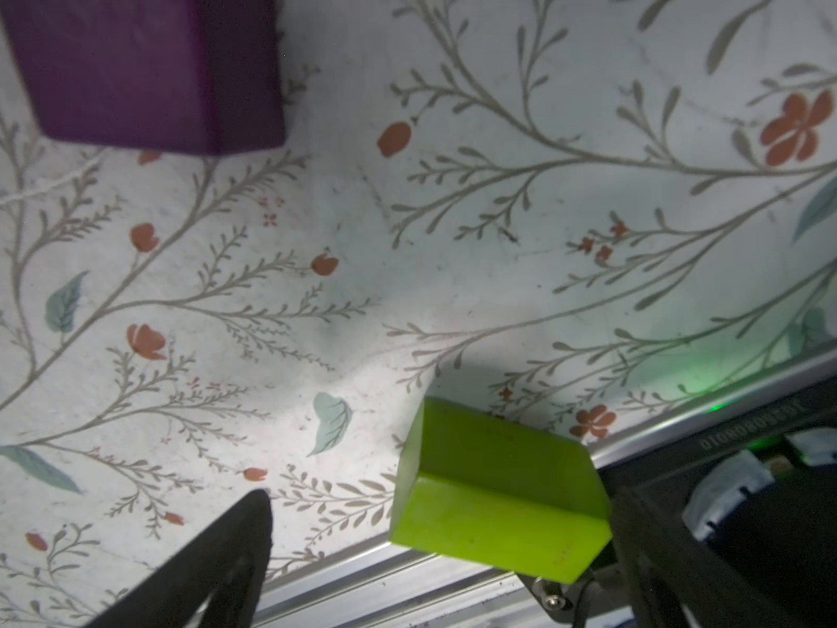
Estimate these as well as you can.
Is the TCP nearer the green brick or the purple cube?
The green brick
